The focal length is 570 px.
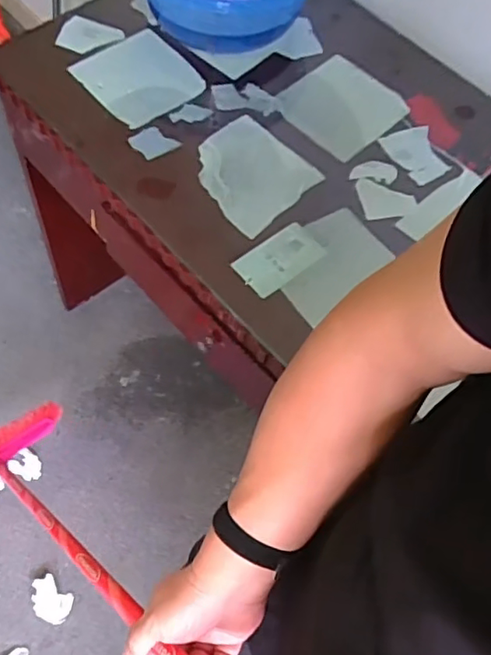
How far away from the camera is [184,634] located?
1.500 ft

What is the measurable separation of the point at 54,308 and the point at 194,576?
125.8 centimetres

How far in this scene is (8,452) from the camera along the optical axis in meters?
1.06

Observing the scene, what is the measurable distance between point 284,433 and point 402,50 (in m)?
0.85

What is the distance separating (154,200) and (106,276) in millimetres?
752

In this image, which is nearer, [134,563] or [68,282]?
[134,563]

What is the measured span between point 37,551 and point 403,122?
1.14 metres

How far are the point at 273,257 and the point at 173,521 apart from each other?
2.558ft

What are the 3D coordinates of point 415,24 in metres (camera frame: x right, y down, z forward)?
(0.259, -0.471, 1.030)

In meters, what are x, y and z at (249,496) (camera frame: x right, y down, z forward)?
(0.001, 0.135, 0.437)

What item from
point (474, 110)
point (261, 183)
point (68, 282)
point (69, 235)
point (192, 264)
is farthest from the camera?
point (68, 282)

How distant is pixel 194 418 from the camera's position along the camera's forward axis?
144.7cm

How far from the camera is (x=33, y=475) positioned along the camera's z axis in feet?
4.29

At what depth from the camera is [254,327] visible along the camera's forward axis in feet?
2.39

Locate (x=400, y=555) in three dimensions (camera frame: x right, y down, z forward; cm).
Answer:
(8.3, 12.7, 31.0)

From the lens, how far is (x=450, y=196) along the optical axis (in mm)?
894

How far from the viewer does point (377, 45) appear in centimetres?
106.1

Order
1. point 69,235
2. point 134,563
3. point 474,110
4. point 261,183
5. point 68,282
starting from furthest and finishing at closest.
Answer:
1. point 68,282
2. point 69,235
3. point 134,563
4. point 474,110
5. point 261,183

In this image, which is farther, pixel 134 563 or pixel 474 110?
pixel 134 563

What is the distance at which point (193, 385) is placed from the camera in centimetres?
149.2

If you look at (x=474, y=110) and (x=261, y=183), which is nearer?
(x=261, y=183)

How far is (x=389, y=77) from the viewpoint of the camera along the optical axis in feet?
3.42

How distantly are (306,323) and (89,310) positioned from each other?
0.97 metres
